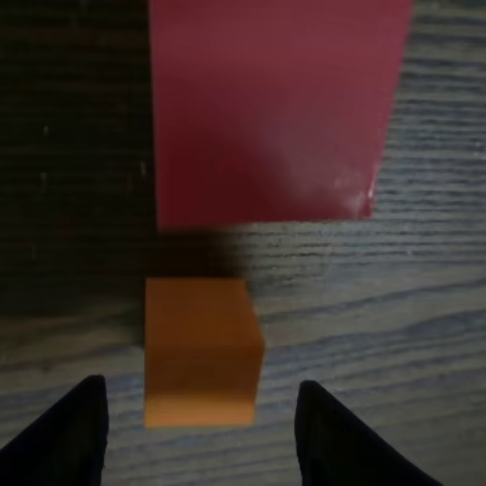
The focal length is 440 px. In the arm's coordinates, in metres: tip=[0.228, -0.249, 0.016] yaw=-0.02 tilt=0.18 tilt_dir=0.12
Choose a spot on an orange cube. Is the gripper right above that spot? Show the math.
Orange cube: at (199, 353)
Going straight down, the gripper lands at: (196, 405)
Gap right in the picture ≈ 0.001 m
Gap up in the picture ≈ 0.015 m
Picture right, in the arm's axes = (cos(yaw), sin(yaw)) = (cos(-0.02), sin(-0.02)) = (1.000, -0.020)
Picture up, in the arm's axes = (-sin(yaw), cos(yaw)) = (0.020, 1.000)
Move = gap right × picture right + gap up × picture up = 0.001 × (1.000, -0.020) + 0.015 × (0.020, 1.000) = (0.001, 0.015) m
Goal = tip + move = (0.228, -0.249) + (0.001, 0.015) = (0.229, -0.234) m
Distance to move = √(0.001² + 0.015²) = 0.015 m
Lined up (within 0.02 m)? 0.015 < 0.02, so yes
